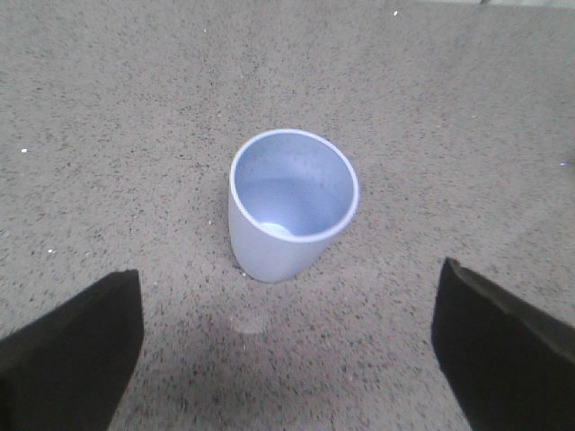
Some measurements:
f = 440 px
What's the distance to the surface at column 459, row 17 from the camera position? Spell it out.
Fifty-seven centimetres.
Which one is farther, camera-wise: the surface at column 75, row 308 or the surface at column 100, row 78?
The surface at column 100, row 78.
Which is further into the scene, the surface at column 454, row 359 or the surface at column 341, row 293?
The surface at column 341, row 293.
